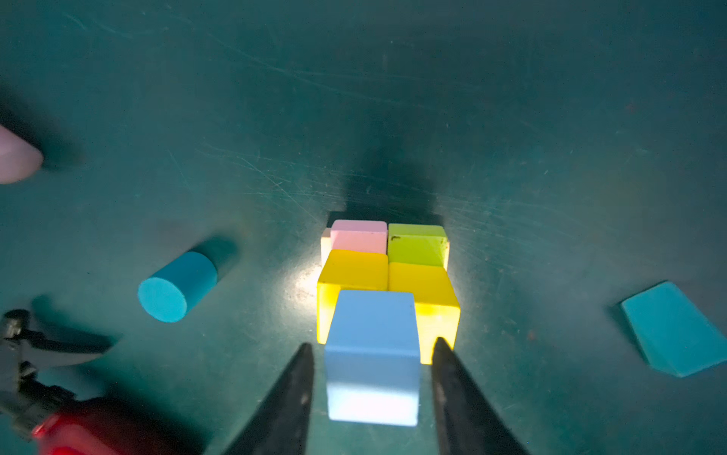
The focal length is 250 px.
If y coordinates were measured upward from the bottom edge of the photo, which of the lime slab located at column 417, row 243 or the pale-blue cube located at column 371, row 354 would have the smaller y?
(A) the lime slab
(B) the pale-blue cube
B
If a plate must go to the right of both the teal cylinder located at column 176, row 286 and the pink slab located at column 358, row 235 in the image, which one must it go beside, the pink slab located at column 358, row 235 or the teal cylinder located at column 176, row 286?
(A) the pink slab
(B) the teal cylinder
A
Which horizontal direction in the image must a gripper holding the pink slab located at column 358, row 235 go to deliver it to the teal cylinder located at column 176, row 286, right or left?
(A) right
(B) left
B
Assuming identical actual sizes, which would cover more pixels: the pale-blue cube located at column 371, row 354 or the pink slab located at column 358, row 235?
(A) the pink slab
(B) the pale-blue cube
B
